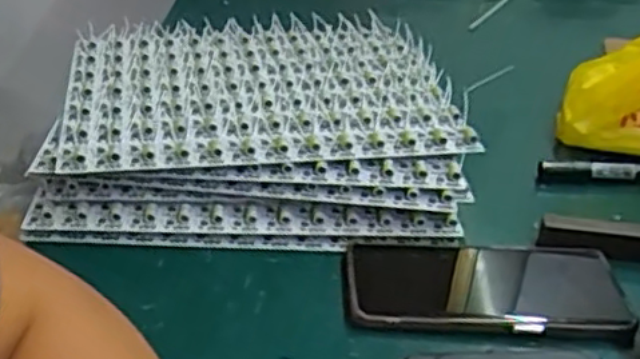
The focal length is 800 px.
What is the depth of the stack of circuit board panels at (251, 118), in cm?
65.3
